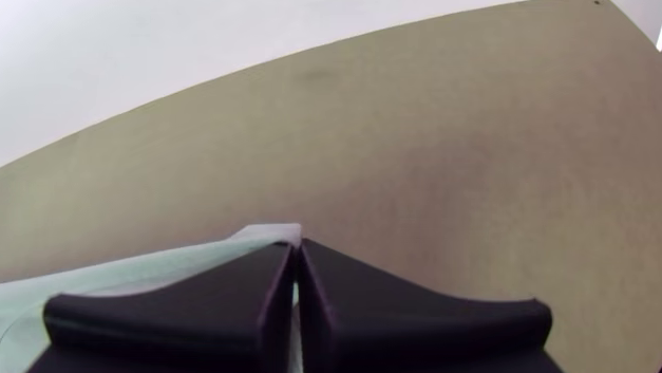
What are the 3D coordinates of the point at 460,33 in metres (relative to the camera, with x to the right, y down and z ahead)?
(0.112, -0.125, 0.272)

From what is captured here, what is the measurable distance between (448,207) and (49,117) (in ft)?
1.468

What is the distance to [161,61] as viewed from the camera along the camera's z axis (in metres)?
0.319

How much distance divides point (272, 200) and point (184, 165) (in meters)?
0.090

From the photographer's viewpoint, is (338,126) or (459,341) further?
(338,126)

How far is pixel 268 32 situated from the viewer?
31.4 centimetres

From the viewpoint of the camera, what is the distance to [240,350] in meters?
0.038

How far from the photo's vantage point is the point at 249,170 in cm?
25.1

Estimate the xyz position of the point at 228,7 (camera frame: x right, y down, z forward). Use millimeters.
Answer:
(-90, -160, 288)

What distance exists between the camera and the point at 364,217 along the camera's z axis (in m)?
0.211

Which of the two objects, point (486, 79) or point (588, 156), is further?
point (486, 79)

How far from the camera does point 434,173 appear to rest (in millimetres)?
214

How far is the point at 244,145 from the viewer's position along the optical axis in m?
0.265

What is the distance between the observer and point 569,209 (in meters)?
0.177

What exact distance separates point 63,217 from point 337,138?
26.8 cm

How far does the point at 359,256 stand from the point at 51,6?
35.5cm

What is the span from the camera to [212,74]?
0.338 meters

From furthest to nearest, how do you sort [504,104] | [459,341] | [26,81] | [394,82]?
[26,81] > [394,82] > [504,104] > [459,341]

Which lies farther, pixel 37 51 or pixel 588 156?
pixel 37 51

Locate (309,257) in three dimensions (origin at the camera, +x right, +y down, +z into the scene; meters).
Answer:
(-0.005, 0.017, 0.084)

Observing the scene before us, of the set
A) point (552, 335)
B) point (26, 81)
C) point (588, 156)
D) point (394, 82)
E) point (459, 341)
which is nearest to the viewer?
point (459, 341)

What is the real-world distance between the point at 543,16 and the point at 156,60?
375 mm
